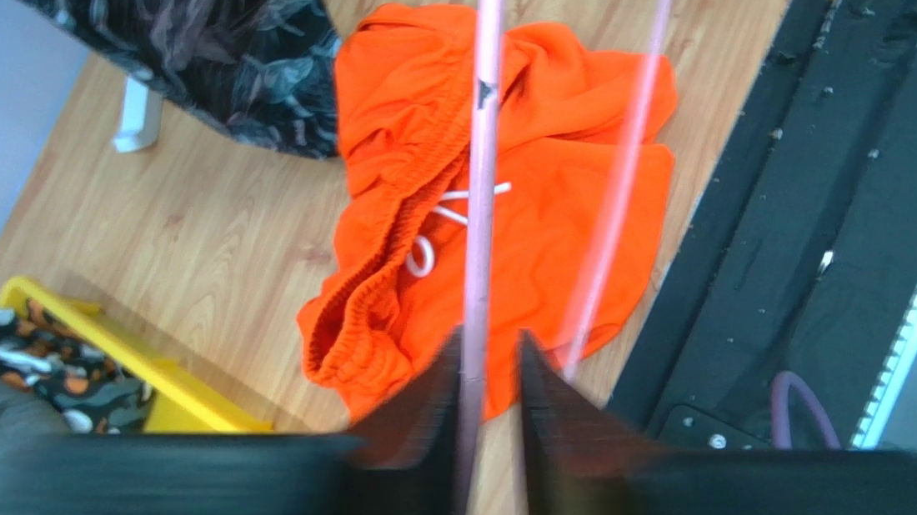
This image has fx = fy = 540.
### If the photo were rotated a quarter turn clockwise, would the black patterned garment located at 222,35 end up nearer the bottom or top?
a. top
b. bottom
a

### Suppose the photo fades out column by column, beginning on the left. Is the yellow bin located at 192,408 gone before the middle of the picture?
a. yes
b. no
a

